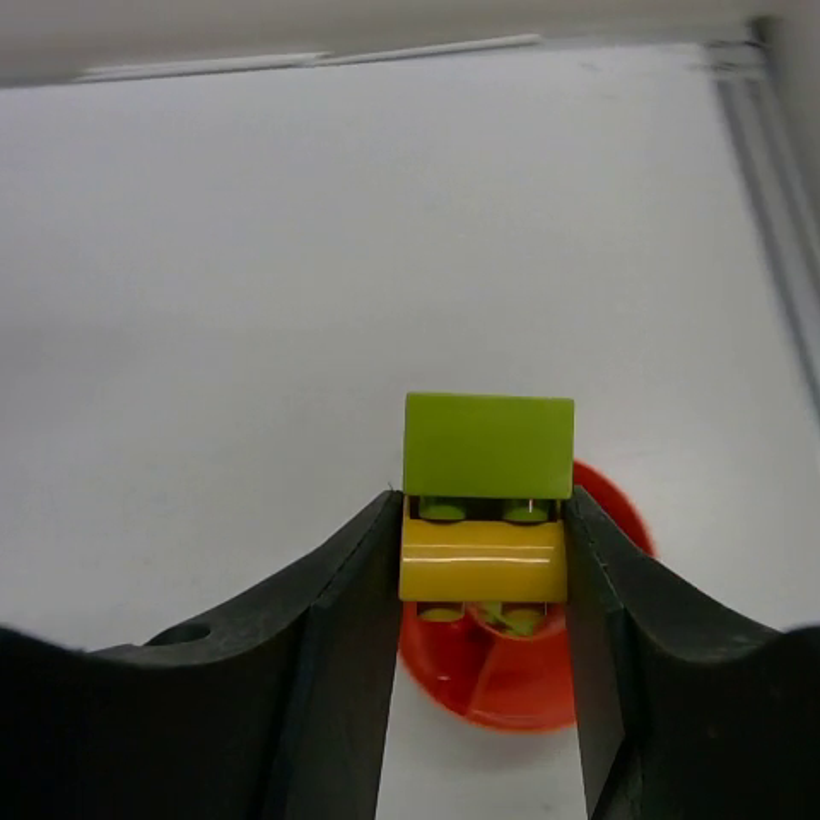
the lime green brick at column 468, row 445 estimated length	0.032 metres.
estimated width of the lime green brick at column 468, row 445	0.020 metres.
